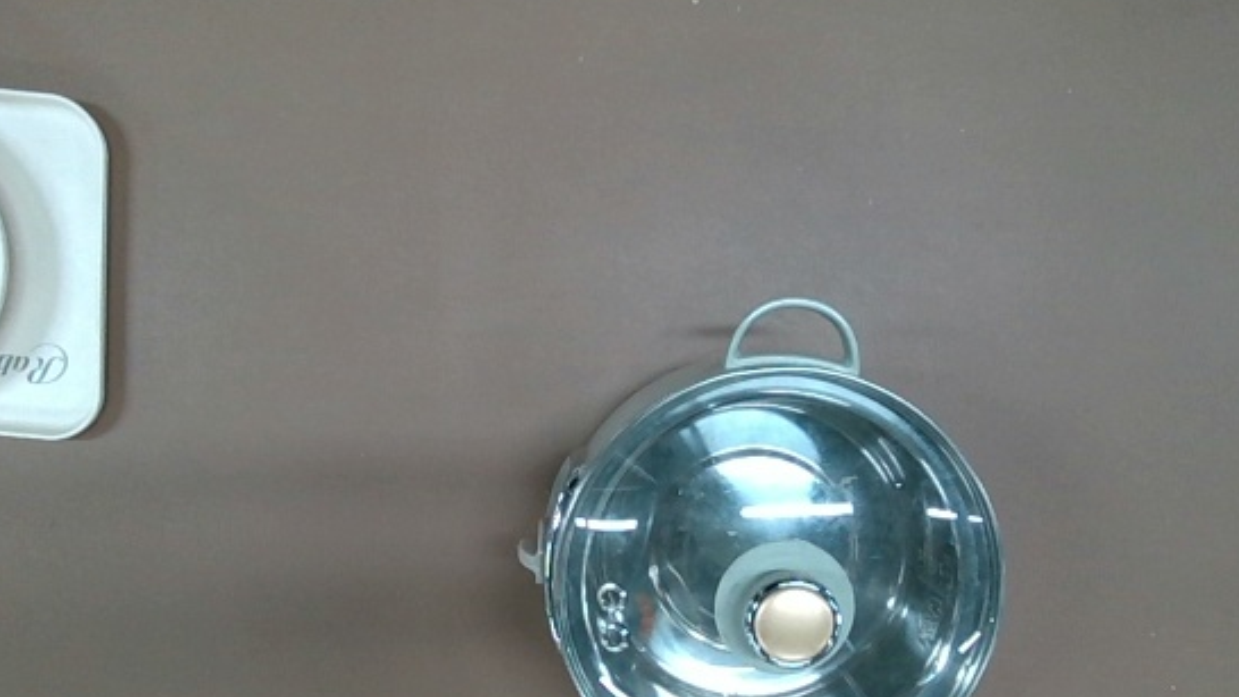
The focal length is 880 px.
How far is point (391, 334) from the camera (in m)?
0.58
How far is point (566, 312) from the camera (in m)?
0.58
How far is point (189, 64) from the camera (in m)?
0.56
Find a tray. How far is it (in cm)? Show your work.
Location: (55, 271)
Opposite edges: (7, 91), (7, 434)
Span in pixels = 434 − 91 = 343 px
Physical span ≈ 21.9 cm
Distance = focal length × physical span / span in pixels = 880 × 21.9 / 343 = 56.2 cm
